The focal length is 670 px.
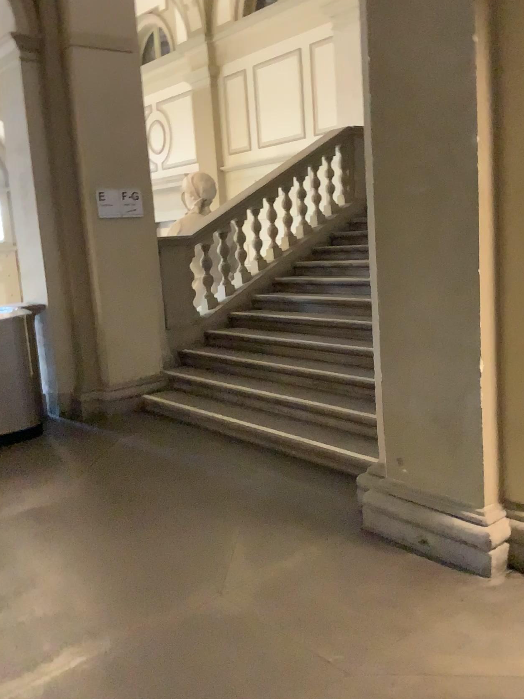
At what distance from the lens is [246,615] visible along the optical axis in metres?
2.62

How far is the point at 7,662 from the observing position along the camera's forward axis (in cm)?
247

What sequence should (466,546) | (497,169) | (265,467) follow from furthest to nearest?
(265,467) → (466,546) → (497,169)

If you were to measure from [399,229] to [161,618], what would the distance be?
1.90m

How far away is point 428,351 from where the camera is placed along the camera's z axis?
2.96 meters

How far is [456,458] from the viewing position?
9.66 ft

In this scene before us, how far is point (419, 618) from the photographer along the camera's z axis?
8.24 feet

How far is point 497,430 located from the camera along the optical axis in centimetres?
281

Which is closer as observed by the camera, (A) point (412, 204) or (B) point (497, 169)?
(B) point (497, 169)

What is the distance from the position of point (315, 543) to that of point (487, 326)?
131 cm

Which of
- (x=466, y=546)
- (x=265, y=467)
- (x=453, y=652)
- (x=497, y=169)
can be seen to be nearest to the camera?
(x=453, y=652)

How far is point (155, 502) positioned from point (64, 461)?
1133 mm

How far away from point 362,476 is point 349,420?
117 centimetres

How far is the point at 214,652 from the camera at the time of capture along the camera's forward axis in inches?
94.5

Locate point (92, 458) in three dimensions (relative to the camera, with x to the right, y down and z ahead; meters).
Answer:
(-1.18, 0.76, 4.73)

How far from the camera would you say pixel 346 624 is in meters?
2.51

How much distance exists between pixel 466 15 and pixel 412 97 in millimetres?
360

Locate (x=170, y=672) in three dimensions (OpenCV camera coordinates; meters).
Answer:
(-0.31, 1.10, 2.32)

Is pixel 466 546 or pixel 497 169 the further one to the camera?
pixel 466 546

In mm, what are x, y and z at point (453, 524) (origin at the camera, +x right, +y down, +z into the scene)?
(832, 759, 2909)

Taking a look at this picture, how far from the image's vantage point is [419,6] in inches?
107

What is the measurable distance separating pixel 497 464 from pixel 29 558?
222cm
